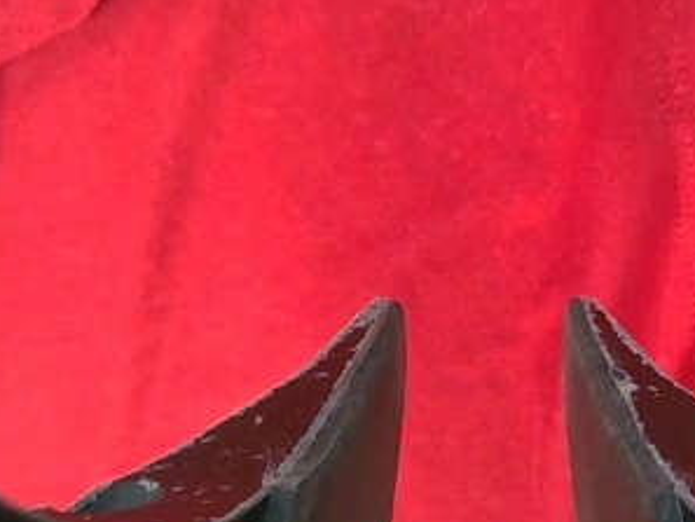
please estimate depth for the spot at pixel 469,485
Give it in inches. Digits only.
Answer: 11.1
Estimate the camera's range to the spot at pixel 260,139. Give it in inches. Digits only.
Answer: 10.5
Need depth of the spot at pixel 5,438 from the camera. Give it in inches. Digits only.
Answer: 13.6
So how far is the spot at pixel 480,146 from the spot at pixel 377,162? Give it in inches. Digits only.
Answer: 1.2
